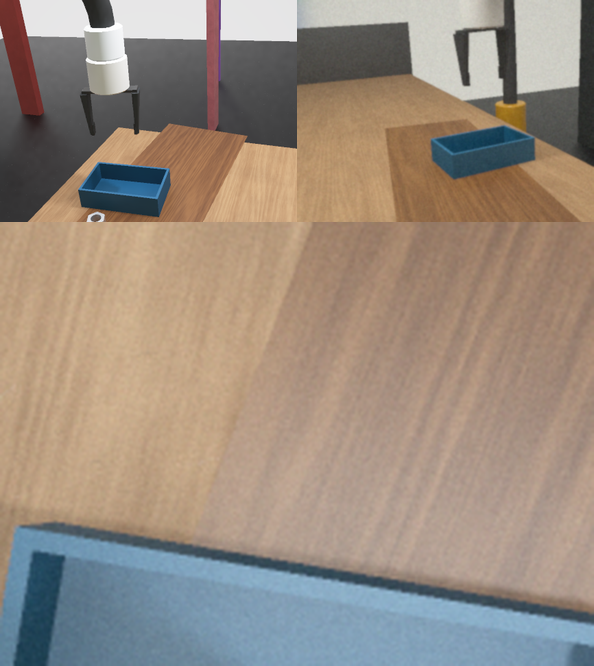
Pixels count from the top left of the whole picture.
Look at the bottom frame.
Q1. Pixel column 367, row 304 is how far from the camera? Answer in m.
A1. It's 0.289m away.

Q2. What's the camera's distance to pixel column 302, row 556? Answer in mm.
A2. Roughly 285mm from the viewpoint.

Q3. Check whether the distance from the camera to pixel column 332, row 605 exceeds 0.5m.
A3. No

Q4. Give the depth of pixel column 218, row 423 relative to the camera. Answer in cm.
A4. 28.7cm or so.

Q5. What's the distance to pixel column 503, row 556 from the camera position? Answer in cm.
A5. Somewhere near 28.6cm.

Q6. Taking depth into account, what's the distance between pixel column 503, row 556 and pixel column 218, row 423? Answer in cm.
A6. Looks like 8.9cm.

